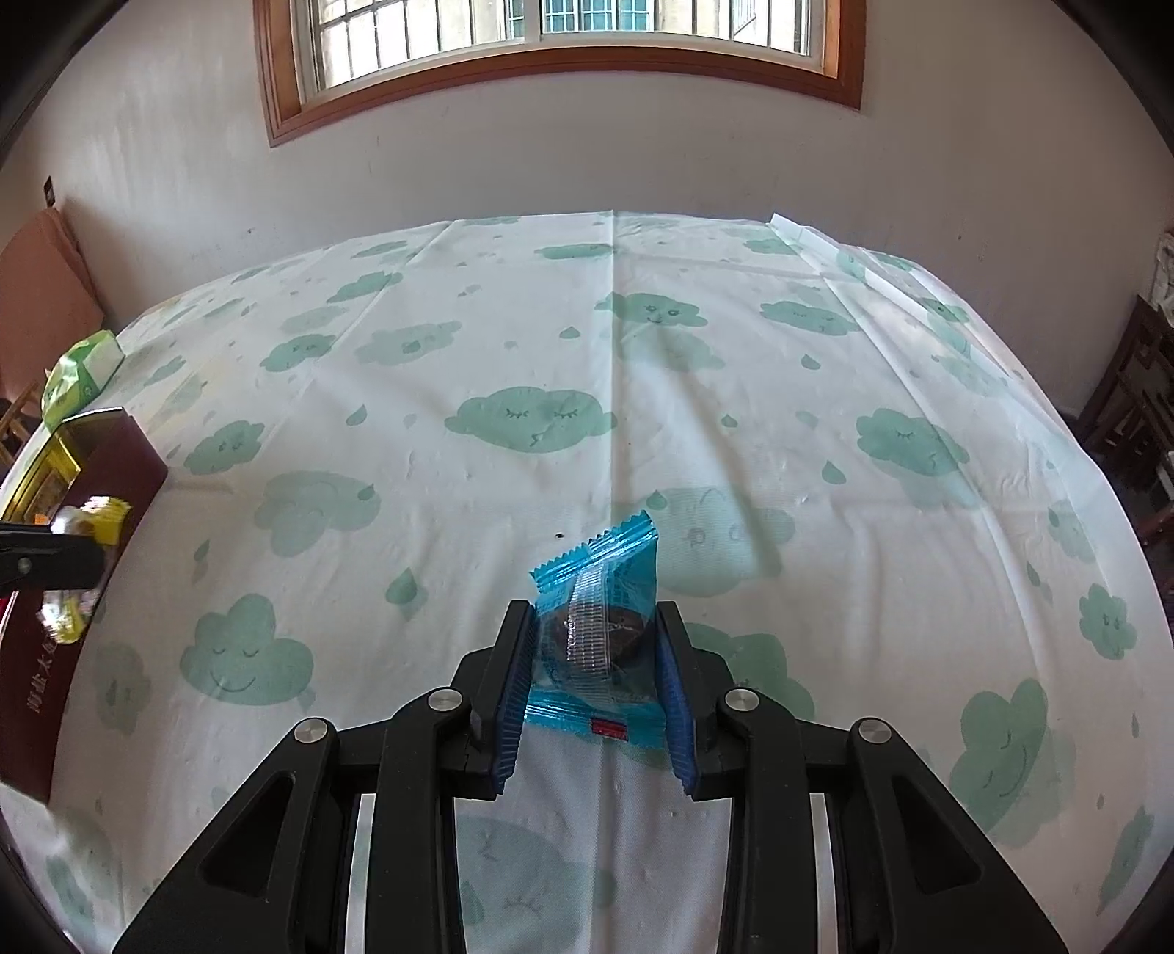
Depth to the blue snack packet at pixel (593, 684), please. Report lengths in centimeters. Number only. 9.6
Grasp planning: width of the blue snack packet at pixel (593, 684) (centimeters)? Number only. 2.7
